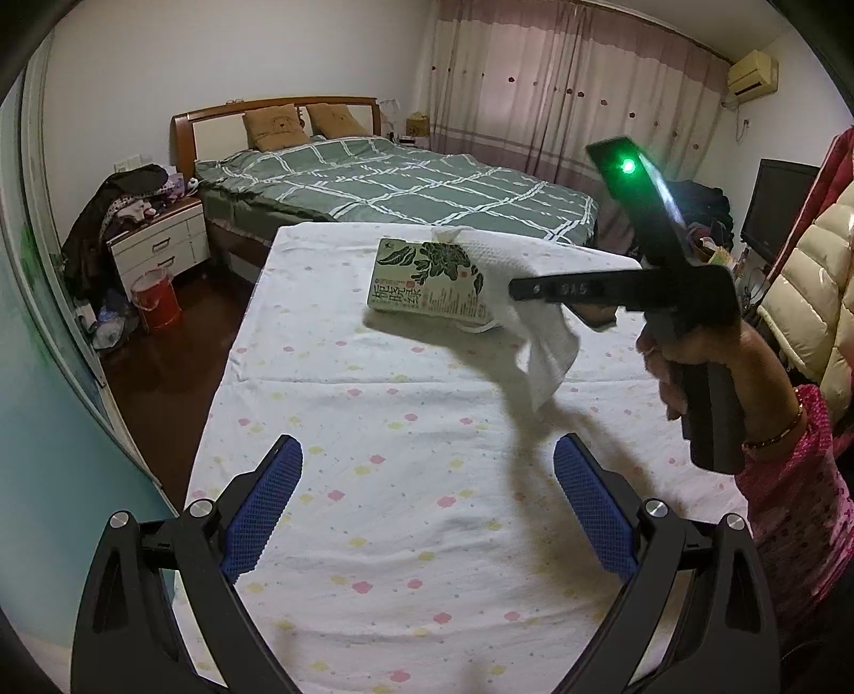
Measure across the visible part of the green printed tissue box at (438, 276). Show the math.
Physical span ≈ 7.4 cm
Opposite edges: (430, 316), (446, 242)
Span in pixels = sqrt((446 - 430)^2 + (316 - 242)^2) = 76 px
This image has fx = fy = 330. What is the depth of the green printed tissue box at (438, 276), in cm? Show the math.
Depth = focal length * physical span / span in pixels = 330 * 7.4 / 76 = 32.1 cm
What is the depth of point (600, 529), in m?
0.072
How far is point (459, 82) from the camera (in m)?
2.462
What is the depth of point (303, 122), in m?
1.906
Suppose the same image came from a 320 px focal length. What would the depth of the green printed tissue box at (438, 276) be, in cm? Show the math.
Depth = focal length * physical span / span in pixels = 320 * 7.4 / 76 = 31.2 cm
